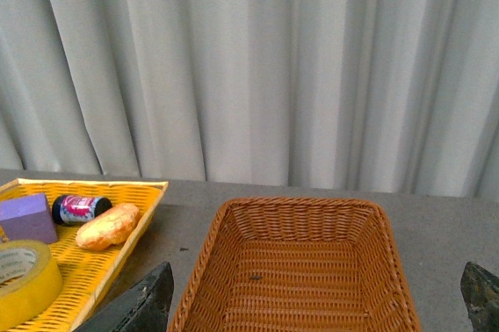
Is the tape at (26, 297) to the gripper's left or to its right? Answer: Left for the tape at (26, 297).
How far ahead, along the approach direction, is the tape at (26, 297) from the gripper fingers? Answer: 0.215 meters or so.
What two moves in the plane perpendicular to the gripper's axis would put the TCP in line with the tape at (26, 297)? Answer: Move the gripper 0.309 meters left and 0.242 meters down.
